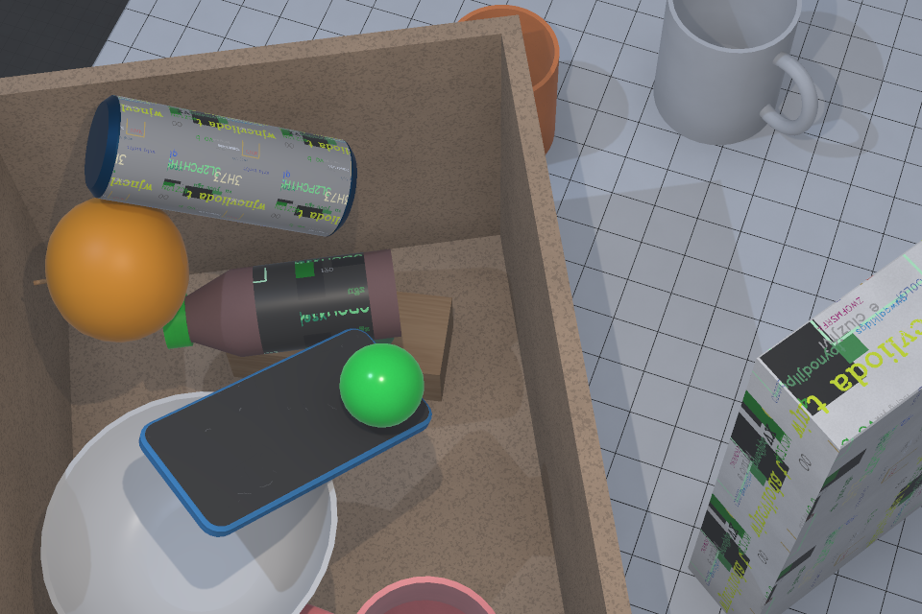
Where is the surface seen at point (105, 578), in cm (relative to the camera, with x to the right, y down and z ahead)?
(-18.3, 13.9, 86.5)

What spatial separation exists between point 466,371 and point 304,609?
25.0cm

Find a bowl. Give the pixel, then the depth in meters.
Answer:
[158, 547], 0.879 meters

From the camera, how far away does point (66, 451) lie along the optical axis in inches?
39.48

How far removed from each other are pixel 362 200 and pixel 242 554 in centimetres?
25.1

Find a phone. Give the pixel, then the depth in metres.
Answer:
(268, 437), 0.840 metres

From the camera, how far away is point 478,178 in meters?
1.02

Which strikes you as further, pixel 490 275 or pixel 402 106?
pixel 490 275

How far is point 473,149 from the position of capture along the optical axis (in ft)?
3.24

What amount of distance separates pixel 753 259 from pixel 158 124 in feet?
1.36

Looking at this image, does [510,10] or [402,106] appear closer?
[402,106]

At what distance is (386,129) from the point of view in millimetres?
958

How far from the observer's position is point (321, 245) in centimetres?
106.5

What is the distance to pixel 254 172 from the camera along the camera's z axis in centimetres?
86.3

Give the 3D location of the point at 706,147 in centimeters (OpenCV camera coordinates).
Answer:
(16.3, -10.6, 111.6)

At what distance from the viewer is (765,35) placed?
1114 millimetres

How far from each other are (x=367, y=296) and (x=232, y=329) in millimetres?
74

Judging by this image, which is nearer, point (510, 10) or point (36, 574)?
point (36, 574)

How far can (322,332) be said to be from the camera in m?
0.91
